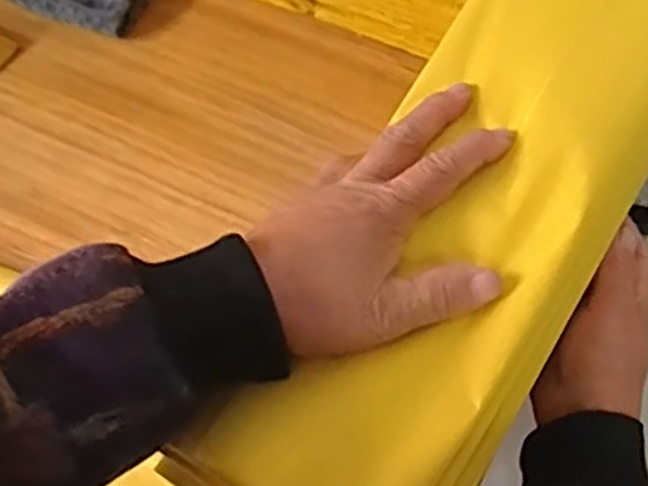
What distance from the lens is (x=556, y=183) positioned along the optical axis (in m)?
0.356

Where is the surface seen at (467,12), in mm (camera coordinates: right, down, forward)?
(77, -123, 422)

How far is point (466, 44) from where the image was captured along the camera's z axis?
41.4 centimetres

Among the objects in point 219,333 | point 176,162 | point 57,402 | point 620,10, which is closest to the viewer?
point 57,402

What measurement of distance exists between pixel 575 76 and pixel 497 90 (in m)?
0.039

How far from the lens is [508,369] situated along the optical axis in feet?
1.096

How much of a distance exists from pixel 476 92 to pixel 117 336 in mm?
206

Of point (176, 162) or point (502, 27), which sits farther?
point (176, 162)

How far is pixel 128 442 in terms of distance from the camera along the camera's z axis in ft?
1.062

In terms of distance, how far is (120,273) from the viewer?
0.317m

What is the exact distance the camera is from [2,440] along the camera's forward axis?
0.296 meters

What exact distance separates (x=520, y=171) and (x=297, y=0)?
0.885 feet

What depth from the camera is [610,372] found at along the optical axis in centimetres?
38.2

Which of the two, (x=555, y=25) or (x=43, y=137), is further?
(x=43, y=137)

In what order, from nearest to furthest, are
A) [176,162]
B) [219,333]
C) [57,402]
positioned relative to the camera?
[57,402]
[219,333]
[176,162]

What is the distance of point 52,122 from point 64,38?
65 mm

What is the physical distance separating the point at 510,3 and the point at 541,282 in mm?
160

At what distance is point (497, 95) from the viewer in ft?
1.287

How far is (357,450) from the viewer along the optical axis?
0.318 m

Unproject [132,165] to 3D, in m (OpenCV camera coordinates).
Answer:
(-0.126, -0.052, 0.573)

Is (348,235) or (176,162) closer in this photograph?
(348,235)

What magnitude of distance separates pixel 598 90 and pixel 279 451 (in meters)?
0.219

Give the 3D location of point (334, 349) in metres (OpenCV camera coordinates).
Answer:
(0.005, 0.044, 0.336)
